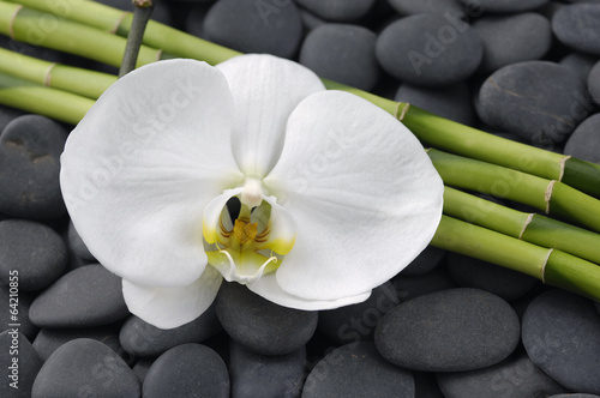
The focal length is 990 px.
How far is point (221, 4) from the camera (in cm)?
33.7
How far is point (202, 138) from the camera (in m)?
0.259
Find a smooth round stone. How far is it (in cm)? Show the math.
Position in the image: (448, 331)
Opposite edges: (375, 338), (519, 325)
Apparent size = √((519 − 375)² + (338 − 325)²) = 145 px
Actual size ≈ 4.0 cm
Depth = focal length × actual size ÷ apparent size = 990 × 4.0 ÷ 145 = 27.3 cm
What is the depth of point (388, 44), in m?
0.323
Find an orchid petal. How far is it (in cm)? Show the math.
Position in the image: (151, 170)
Opposite edges: (125, 278), (178, 60)
Apparent size = √((178 − 125)² + (278 − 60)²) = 224 px
Actual size ≈ 5.7 cm
Depth = focal length × actual size ÷ apparent size = 990 × 5.7 ÷ 224 = 25.2 cm
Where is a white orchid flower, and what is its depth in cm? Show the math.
Position in the image: (262, 160)
Opposite edges: (64, 174), (438, 203)
Apparent size = √((438 − 64)² + (203 − 174)²) = 375 px
Actual size ≈ 9.8 cm
Depth = focal length × actual size ÷ apparent size = 990 × 9.8 ÷ 375 = 25.9 cm
